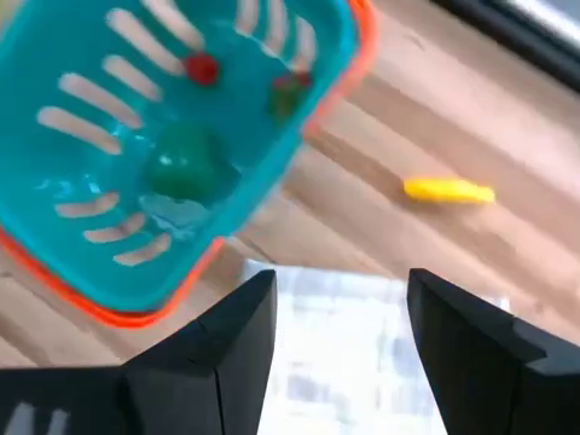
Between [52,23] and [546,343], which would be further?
[52,23]

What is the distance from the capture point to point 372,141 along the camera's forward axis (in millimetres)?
294

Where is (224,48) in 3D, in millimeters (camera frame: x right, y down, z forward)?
(-51, -130, 306)

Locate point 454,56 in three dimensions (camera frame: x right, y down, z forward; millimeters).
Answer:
(124, -122, 288)

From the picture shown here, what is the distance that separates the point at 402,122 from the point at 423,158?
0.103 feet

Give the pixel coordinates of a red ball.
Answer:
(203, 68)

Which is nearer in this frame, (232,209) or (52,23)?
(232,209)

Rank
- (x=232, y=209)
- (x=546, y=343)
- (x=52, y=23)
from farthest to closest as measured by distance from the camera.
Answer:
(x=52, y=23) > (x=232, y=209) > (x=546, y=343)

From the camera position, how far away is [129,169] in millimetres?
314

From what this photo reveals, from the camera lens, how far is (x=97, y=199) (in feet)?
1.028

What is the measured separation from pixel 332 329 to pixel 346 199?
9.5cm

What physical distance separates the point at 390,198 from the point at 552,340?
233mm

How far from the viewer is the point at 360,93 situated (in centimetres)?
29.6

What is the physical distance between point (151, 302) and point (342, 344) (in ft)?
0.434

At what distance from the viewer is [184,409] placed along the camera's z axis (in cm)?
4.8

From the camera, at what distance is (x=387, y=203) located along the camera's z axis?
292mm

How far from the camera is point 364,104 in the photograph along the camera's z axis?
11.63 inches

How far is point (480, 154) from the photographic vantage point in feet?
0.936
